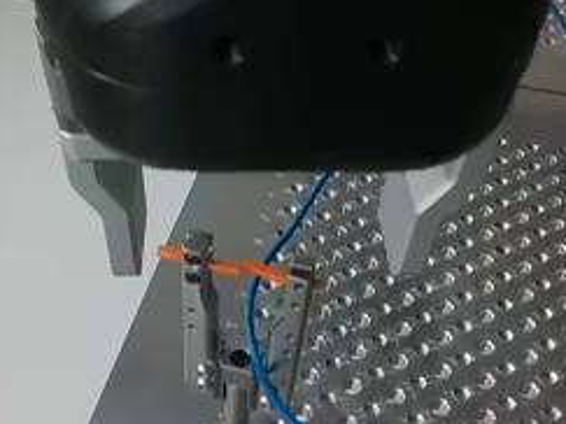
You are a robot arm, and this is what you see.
how far point x=110, y=411 from point x=257, y=271
A: 81 mm B: 37 mm C: 17 mm D: 178 mm
Answer: D: 178 mm
How far back from the lens is point x=161, y=420?
A: 166 mm B: 314 mm
Answer: B: 314 mm
Find the difference in distance from the camera, point x=229, y=313 versus point x=257, y=271.
A: 111 mm B: 190 mm C: 325 mm
Answer: B: 190 mm
Please compute the straight-line distance between point x=50, y=150 and point x=369, y=324.
A: 518 mm B: 817 mm C: 329 mm D: 1289 mm
Answer: D: 1289 mm
